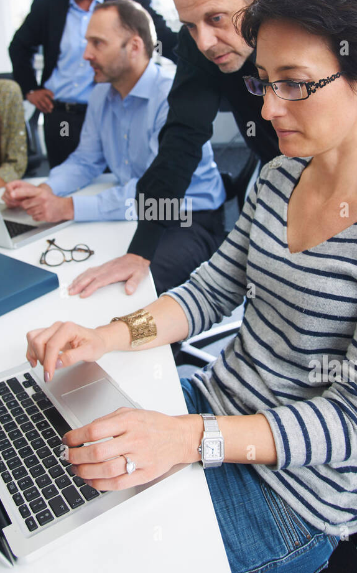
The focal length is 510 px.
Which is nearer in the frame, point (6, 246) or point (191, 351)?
point (6, 246)

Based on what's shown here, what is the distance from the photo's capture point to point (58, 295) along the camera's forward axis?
3.83ft

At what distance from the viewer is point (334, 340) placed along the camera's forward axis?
857 millimetres

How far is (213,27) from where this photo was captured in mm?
1277

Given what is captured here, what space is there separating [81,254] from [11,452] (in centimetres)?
74

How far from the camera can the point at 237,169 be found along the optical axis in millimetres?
5376

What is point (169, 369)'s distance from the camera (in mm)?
921

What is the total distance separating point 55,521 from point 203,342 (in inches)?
60.7

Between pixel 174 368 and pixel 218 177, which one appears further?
pixel 218 177

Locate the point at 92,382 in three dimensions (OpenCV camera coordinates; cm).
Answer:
(-14, 15, 83)

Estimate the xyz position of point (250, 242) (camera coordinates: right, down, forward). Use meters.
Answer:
(0.14, -0.09, 1.02)

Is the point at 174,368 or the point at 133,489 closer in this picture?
the point at 133,489

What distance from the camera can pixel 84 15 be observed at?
2674 millimetres

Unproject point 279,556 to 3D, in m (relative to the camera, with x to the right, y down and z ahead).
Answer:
(0.15, 0.40, 0.80)

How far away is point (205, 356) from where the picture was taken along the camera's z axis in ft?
6.75

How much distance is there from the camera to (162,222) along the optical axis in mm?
1387

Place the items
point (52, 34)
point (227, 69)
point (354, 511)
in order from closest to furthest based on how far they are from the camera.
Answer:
point (354, 511), point (227, 69), point (52, 34)

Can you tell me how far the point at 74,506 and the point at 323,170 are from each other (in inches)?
26.3

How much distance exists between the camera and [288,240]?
94 cm

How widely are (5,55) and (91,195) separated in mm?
5850

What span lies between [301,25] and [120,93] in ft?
4.59

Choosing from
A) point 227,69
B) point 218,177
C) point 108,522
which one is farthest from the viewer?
point 218,177

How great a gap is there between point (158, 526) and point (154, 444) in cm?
9
